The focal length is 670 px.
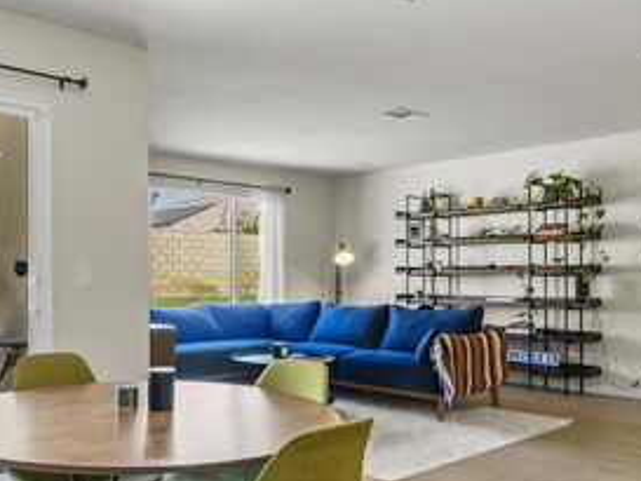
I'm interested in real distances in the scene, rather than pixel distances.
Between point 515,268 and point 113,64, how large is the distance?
486 centimetres

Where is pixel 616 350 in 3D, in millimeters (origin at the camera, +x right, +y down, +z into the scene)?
(2719, 1070, 6854)

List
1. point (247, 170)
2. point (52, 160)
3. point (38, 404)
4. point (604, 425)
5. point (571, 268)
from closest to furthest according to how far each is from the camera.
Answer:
1. point (38, 404)
2. point (52, 160)
3. point (604, 425)
4. point (571, 268)
5. point (247, 170)

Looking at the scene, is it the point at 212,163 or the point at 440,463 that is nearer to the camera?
the point at 440,463

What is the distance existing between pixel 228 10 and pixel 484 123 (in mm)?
3351

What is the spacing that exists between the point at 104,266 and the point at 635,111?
460 cm

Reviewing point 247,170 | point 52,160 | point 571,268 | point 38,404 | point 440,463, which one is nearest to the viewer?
point 38,404

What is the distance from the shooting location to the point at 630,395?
6.69m

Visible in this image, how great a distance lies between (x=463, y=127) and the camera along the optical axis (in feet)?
21.0

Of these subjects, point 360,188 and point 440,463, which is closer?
point 440,463

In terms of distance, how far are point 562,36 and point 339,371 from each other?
3.25 metres

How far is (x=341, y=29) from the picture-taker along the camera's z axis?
12.6ft

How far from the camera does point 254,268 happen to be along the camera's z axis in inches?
323

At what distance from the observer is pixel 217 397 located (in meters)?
2.15

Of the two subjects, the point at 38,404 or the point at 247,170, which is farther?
the point at 247,170

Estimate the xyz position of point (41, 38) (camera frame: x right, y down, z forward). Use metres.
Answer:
(-1.46, -1.05, 3.36)

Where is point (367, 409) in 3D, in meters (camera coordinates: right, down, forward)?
(0.36, 1.43, 5.70)

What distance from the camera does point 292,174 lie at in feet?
28.0

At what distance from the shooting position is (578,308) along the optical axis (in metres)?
6.90

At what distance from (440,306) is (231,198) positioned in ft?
8.93

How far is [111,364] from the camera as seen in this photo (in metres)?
3.54

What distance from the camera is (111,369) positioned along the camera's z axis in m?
3.54

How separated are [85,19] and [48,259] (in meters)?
1.27
